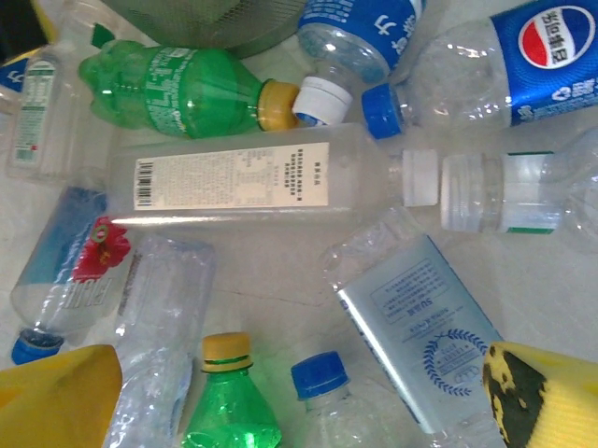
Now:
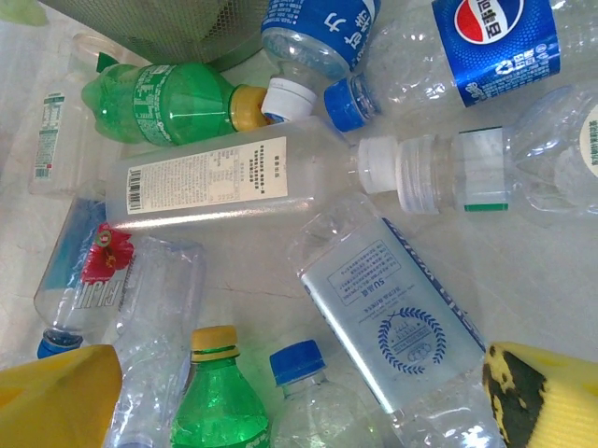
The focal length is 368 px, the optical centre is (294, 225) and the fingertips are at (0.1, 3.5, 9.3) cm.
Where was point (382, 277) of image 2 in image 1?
[430, 297]
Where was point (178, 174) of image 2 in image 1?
[199, 171]
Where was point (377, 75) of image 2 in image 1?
[427, 86]
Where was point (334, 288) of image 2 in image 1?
[376, 306]
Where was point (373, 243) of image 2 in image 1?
[421, 261]
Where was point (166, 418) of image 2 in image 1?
[168, 428]
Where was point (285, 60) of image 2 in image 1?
[321, 58]
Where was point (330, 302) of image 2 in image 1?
[371, 319]
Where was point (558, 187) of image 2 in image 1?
out of view
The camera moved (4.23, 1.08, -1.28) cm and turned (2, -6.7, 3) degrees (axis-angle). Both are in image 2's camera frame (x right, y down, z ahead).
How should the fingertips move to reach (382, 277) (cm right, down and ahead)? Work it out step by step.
Same point in image 1: (430, 297)
Lens distortion: small
Without the rotation = (430, 297) rotated by (-2, 6.7, -3) degrees = (487, 306)
Parallax in x = 487 - 382 = 105 px
Pixels from centre = 487 - 294 = 193 px
Depth = (focal length · move right - pixels from centre · move ahead) / parallax = (368 · 4.23 - 193 · (-1.28)) / 105 = (1556.64 - (-247.04)) / 105 = 1803.68 / 105 = 17.2 cm
Right of the camera = (x - centre x) · depth / focal length = (382 - 294) · 17.2 / 368 = 4.1 cm
Down from the camera = (y - centre y) · depth / focal length = (277 - 225) · 17.2 / 368 = 2.4 cm
From the fingertips = (right, down, depth) - fingertips = (4.1, 2.4, 17.2) - (0.1, 3.5, 9.3) = (4.0, -1.1, 7.9) cm
If I closed now, would that point be between the fingertips? no
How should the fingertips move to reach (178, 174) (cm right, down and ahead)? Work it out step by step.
Same point in image 1: (199, 171)
Lens distortion: small
Without the rotation = (199, 171) rotated by (-2, 6.7, -3) degrees = (242, 189)
Parallax in x = 242 - 178 = 64 px
Pixels from centre = 242 - 294 = -52 px
Depth = (focal length · move right - pixels from centre · move ahead) / parallax = (368 · 4.23 - (-52) · (-1.28)) / 64 = (1556.64 - 66.56) / 64 = 1490.08 / 64 = 23.3 cm
Right of the camera = (x - centre x) · depth / focal length = (178 - 294) · 23.3 / 368 = -7.3 cm
Down from the camera = (y - centre y) · depth / focal length = (174 - 225) · 23.3 / 368 = -3.2 cm
From the fingertips = (right, down, depth) - fingertips = (-7.3, -3.2, 23.3) - (0.1, 3.5, 9.3) = (-7.4, -6.7, 14.0) cm
If I closed now, would that point be between the fingertips? no
